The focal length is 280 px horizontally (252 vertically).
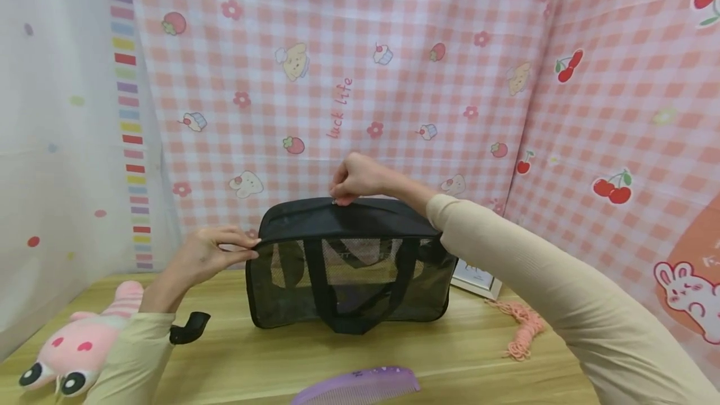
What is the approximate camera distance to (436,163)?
0.708m

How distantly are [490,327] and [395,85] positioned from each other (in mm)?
595

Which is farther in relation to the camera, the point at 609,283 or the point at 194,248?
the point at 194,248

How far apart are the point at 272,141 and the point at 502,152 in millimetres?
561

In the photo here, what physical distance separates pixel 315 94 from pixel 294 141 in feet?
0.384

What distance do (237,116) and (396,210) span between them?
39.9 centimetres

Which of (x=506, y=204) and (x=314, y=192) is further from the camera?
(x=506, y=204)

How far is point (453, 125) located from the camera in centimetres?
67.0

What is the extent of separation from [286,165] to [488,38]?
0.540 meters

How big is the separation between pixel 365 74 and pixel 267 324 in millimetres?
588

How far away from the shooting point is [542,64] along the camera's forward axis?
684mm

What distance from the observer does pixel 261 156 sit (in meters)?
0.624

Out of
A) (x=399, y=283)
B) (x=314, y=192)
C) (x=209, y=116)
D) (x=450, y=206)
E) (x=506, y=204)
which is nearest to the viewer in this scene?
(x=450, y=206)

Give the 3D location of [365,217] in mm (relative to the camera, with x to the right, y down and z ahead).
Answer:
(5, 27, 458)

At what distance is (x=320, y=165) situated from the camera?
0.650 m

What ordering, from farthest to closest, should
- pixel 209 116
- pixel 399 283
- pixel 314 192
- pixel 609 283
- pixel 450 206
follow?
pixel 314 192, pixel 209 116, pixel 399 283, pixel 450 206, pixel 609 283

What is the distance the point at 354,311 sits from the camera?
1.711 feet

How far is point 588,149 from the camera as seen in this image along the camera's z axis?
1.823 ft

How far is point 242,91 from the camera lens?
567 millimetres

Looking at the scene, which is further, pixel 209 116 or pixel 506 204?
pixel 506 204

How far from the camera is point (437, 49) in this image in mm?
596

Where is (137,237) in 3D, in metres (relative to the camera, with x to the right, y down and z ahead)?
(-0.528, 0.092, 0.660)

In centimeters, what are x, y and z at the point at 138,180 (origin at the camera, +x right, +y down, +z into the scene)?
(-48.1, -5.4, 60.3)
